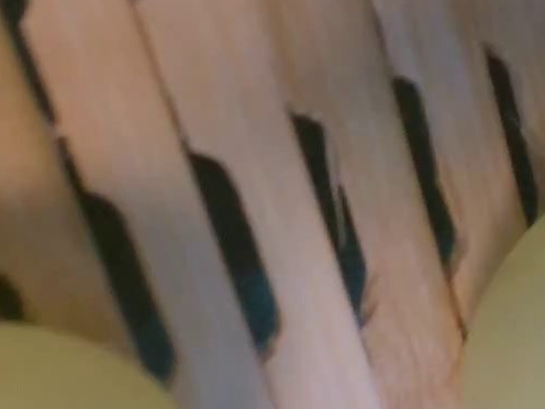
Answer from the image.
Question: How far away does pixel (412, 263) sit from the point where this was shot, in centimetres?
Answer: Roughly 13.2 centimetres from the viewpoint.

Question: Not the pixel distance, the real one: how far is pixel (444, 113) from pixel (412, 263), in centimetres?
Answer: Roughly 2.1 centimetres.

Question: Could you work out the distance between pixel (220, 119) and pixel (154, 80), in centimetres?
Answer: Around 0.9 centimetres.

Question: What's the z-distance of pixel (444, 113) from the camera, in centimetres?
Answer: That's 12.9 centimetres.

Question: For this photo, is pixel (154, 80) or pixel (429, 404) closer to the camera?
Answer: Pixel (154, 80) is nearer the lens.

